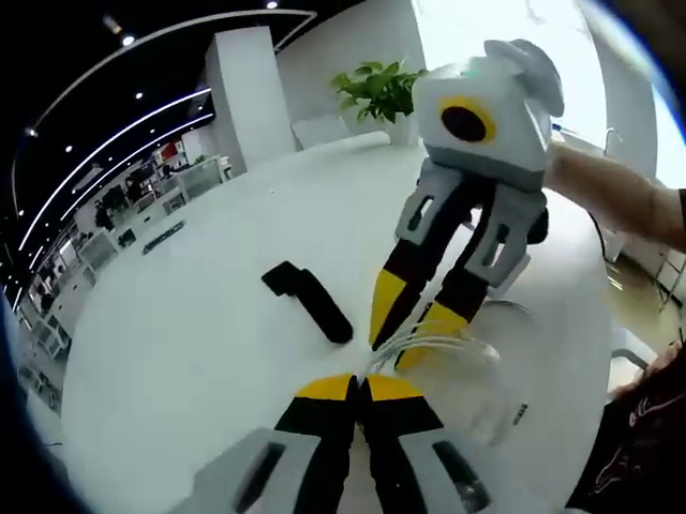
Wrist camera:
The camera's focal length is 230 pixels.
How far into the scene is the spot at pixel 302,448, counting from the camera? Give it in cm. Say it as you would aloud.

five centimetres

If I'm looking through this camera, how far away is the black Velcro strap located at 308,301? Give it in cm. Say it as you would aloud.

fifteen centimetres

Camera-to-spot at pixel 420,300 range? Give it in cm. Say it as you would aloud.

seventeen centimetres

Distance of the spot at pixel 420,86 from the lens? Give it in cm. Say it as you would aloud.

eight centimetres

Distance from the white desktop located at 194,353 to the potted green plant located at 377,89? Give it in cm. Say it as you would aloud.

seventy-six centimetres

